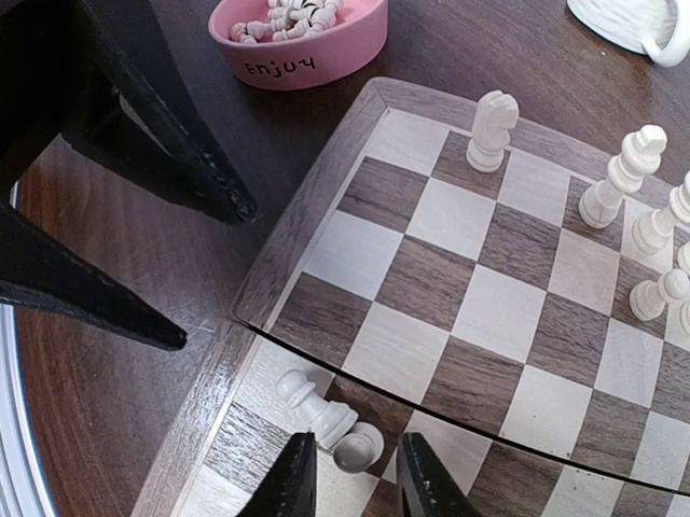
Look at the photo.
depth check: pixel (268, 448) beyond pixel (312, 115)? Nope.
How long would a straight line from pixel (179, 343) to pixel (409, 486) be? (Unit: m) 0.07
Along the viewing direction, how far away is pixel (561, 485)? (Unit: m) 0.10
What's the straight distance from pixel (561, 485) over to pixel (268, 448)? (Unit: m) 0.11
